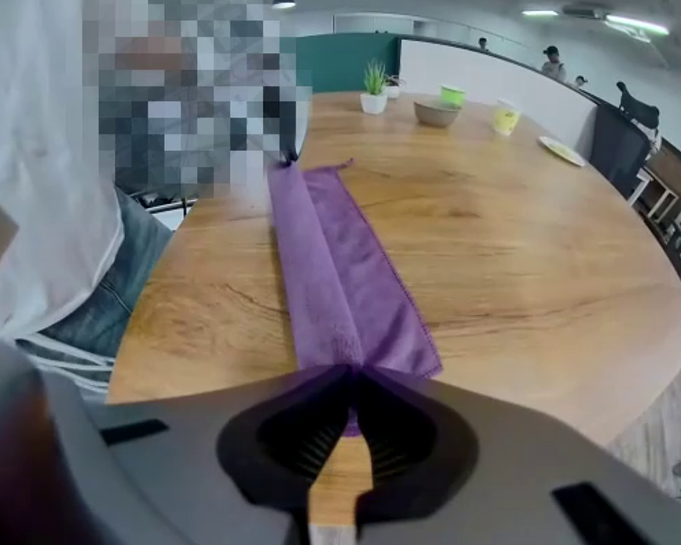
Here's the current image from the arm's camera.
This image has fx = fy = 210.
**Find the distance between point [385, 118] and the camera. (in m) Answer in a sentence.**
I'd estimate 0.414m.

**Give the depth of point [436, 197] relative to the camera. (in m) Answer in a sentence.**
The camera is 0.236m from point [436, 197].

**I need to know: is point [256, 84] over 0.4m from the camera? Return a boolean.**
false

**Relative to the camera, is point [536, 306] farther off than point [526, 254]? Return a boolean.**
false

